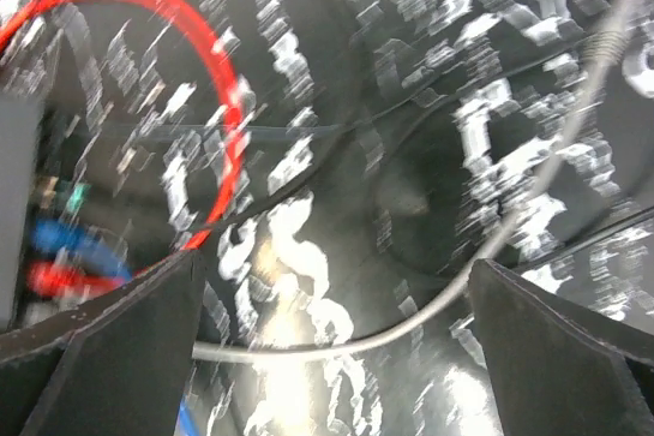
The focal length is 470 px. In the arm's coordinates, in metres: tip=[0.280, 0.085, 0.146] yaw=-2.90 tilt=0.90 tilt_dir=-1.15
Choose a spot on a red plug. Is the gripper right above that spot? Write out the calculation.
Red plug: at (49, 279)
Where the gripper would land: (387, 244)
Offset right in the image: about -0.227 m
Offset up in the image: about -0.024 m
Image right, in the arm's axes = (cos(yaw), sin(yaw)) = (cos(-2.90), sin(-2.90)) = (-0.971, -0.239)
Image up, in the arm's axes = (-sin(yaw), cos(yaw)) = (0.239, -0.971)
Move = offset right * image right + offset up * image up = -0.227 * (-0.971, -0.239) + (-0.024) * (0.239, -0.971) = (0.215, 0.078) m
Target = tip + move = (0.280, 0.085) + (0.215, 0.078) = (0.495, 0.163) m
Distance to move = sqrt(0.215^2 + 0.078^2) = 0.229 m
Lined up (within 0.02 m)? 0.229 >= 0.02, so no
